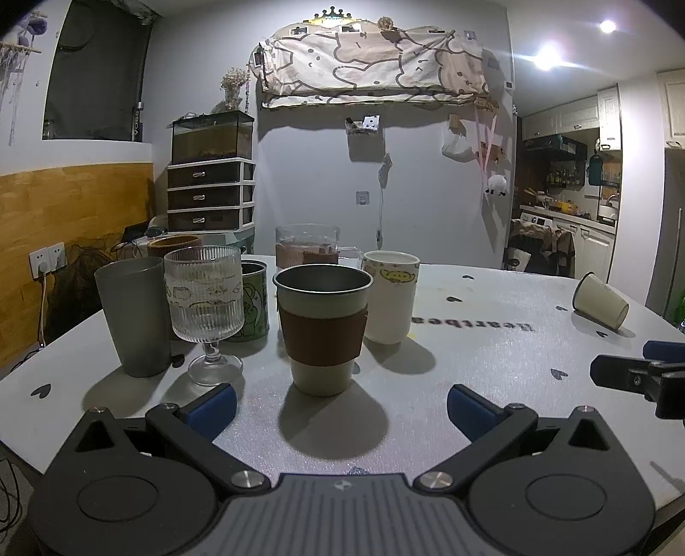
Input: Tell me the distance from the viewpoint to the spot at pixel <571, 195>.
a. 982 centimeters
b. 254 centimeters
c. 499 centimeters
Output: b. 254 centimeters
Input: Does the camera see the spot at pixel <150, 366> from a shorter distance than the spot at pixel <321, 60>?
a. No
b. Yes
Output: b. Yes
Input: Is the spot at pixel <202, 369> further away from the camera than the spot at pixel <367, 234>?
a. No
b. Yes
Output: a. No
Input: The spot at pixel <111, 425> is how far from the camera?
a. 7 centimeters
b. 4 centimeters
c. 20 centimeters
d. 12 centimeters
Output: a. 7 centimeters
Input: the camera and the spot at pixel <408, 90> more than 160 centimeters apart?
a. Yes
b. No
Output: b. No
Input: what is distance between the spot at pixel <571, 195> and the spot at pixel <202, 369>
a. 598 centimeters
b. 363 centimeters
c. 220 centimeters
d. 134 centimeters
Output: b. 363 centimeters
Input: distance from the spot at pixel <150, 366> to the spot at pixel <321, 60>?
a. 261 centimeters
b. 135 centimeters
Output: b. 135 centimeters
